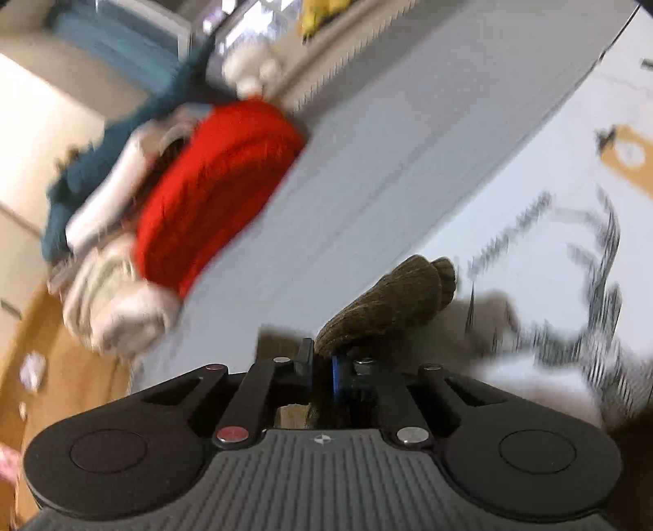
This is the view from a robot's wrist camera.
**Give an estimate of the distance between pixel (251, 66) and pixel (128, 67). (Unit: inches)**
Somewhere around 39.9 in.

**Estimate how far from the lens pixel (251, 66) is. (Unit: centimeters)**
Roughly 102.2 cm.

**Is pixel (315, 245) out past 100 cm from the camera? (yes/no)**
No

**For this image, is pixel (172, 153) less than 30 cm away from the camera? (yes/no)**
No

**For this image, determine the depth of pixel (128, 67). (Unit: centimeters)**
Pixel (128, 67) sits about 125.3 cm away.

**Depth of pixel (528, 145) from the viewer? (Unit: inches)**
About 10.5 in from the camera.

